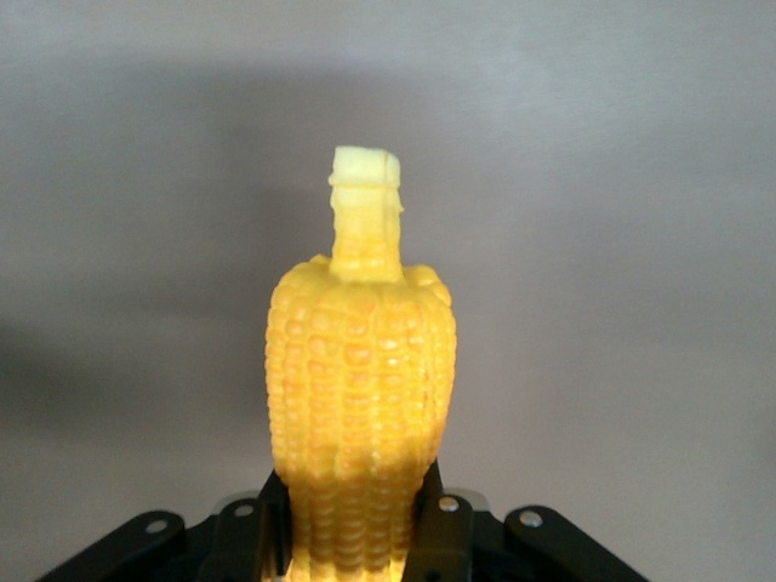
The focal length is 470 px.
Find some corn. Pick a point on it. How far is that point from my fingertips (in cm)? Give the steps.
Where the fingertips would meet: at (360, 463), depth ≈ 16.4 cm
Corn: at (361, 324), depth ≈ 10.6 cm
Ahead = object depth − fingertip depth = 10.6 − 16.4 = -5.8 cm
Right of the fingertips ≈ 0.4 cm
Down from the fingertips ≈ -5.3 cm
Total distance = √(ahead² + right² + down²) = √((-5.8)² + 0.4² + (-5.3)²) = 7.9 cm
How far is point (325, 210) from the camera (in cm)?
27.2
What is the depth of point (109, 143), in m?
0.259
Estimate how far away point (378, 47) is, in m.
0.238
